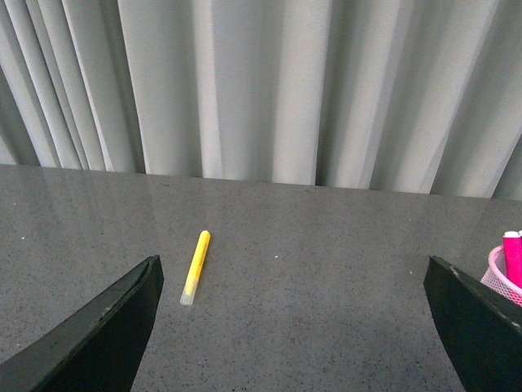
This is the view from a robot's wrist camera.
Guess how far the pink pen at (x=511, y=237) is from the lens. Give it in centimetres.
35.5
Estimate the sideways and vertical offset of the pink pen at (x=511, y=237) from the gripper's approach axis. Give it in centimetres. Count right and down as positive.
+26.8, +14.3
